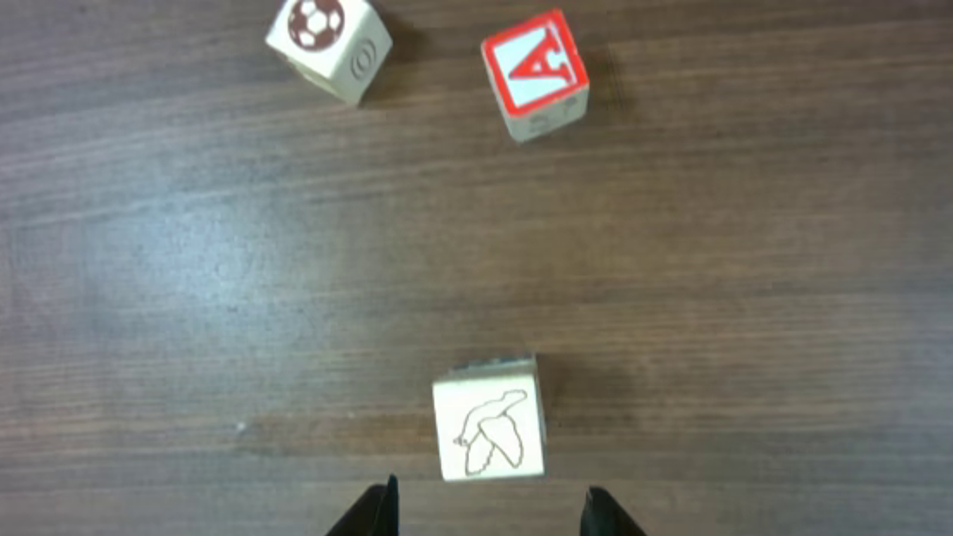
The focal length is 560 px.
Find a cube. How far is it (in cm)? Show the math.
Location: (533, 57)
Edge pixels: (495, 92), (579, 60)
Apparent span = sqrt((579 - 495)^2 + (92 - 60)^2) = 90 px
True span ≈ 3.0 cm
Depth = focal length * true span / apparent span = 560 * 3.0 / 90 = 18.7 cm
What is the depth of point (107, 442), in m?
0.242
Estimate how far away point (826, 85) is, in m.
0.209
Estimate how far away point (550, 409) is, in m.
0.221
